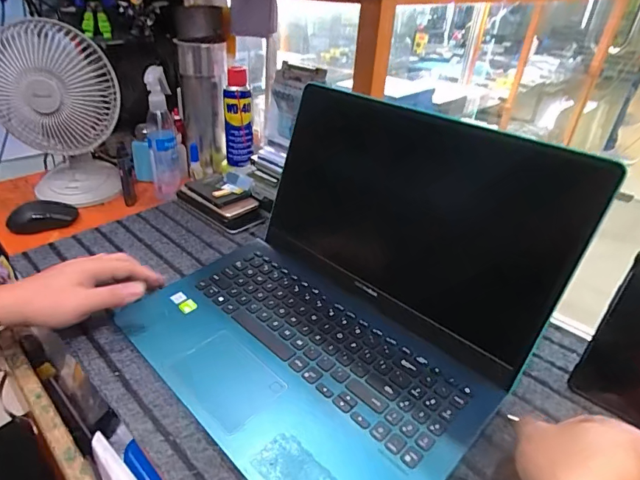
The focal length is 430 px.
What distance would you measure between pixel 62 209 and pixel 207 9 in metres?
0.435

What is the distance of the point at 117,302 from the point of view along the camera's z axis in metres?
0.446

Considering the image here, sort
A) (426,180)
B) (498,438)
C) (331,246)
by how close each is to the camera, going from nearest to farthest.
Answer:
(498,438)
(426,180)
(331,246)

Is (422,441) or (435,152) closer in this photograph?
(422,441)

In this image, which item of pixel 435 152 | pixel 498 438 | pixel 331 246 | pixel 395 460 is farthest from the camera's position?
pixel 331 246

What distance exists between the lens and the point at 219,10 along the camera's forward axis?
0.760 m

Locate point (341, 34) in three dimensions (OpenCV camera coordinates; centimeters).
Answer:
(12.2, -123.9, 262.5)

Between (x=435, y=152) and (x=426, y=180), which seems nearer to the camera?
(x=435, y=152)

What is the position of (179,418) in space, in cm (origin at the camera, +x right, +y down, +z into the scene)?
(-13.2, 16.7, 39.3)

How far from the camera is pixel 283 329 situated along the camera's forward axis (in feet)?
1.565

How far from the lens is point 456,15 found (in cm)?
258.2

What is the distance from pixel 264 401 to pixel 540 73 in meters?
1.598

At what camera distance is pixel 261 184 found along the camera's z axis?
2.355 ft

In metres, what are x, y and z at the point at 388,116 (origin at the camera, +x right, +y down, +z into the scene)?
(0.082, -0.151, 0.539)

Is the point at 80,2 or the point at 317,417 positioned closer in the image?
the point at 317,417

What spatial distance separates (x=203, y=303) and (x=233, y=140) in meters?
0.375

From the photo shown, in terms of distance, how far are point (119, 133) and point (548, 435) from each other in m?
0.875

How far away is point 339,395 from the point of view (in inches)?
16.14

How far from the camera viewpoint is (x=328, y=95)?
523mm

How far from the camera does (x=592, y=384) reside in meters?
0.459

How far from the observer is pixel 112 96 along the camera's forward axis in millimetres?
705

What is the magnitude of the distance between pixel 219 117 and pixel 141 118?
0.161m

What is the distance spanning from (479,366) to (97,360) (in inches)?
15.46
